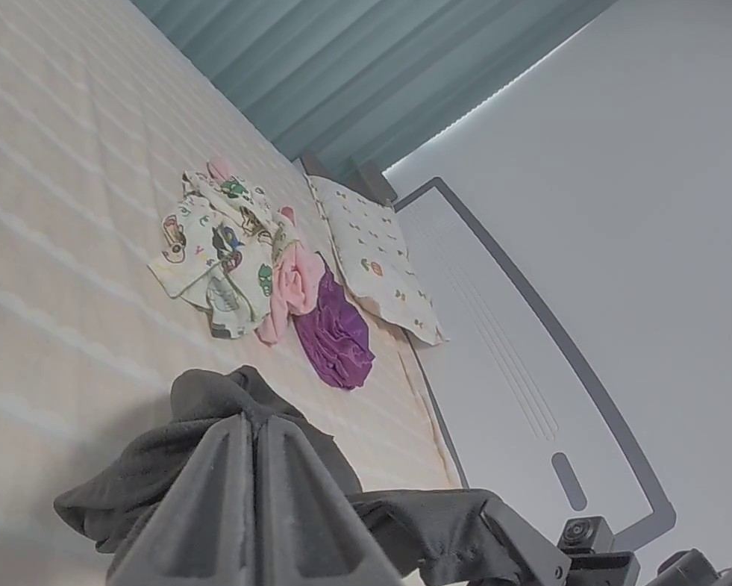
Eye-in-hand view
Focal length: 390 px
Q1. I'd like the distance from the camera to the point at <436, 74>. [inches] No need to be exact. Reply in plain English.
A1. Relative to the camera, the point at <436, 74> sits at a depth of 66 in.

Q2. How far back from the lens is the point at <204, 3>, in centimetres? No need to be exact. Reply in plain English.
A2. The distance between the lens and the point at <204, 3> is 115 cm.

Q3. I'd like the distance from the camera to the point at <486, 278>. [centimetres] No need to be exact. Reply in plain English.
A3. Along the camera's viewing axis, the point at <486, 278> is 135 cm out.

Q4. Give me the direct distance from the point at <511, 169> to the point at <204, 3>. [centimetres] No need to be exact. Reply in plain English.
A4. The point at <511, 169> and the point at <204, 3> sit about 140 cm from each other.

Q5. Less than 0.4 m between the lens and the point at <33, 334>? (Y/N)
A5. Y.

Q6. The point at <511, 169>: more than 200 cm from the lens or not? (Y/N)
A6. N.

